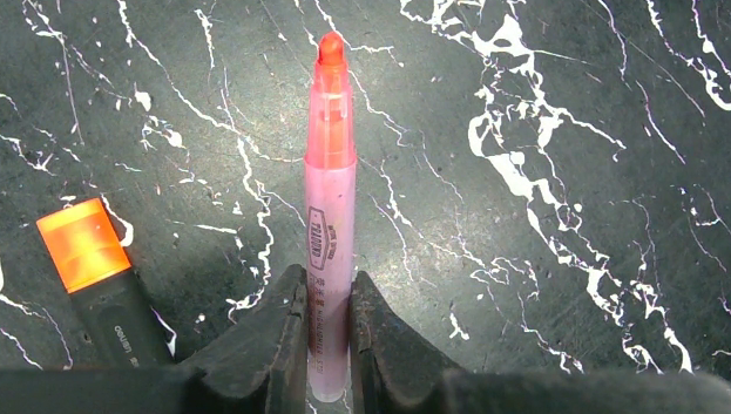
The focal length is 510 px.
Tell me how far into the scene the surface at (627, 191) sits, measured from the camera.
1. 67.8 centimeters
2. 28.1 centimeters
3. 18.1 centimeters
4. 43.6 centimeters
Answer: 2
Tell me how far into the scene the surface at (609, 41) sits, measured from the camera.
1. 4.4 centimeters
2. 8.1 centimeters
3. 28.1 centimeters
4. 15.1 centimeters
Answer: 3
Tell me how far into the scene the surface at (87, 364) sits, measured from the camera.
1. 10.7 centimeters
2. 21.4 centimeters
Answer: 2
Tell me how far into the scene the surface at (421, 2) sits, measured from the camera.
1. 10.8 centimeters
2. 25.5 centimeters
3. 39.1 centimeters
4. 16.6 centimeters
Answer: 2
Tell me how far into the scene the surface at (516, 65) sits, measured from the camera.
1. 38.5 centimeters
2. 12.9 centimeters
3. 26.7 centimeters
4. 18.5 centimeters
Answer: 3
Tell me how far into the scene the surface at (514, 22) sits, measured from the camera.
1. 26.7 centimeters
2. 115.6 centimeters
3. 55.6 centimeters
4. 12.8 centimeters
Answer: 1
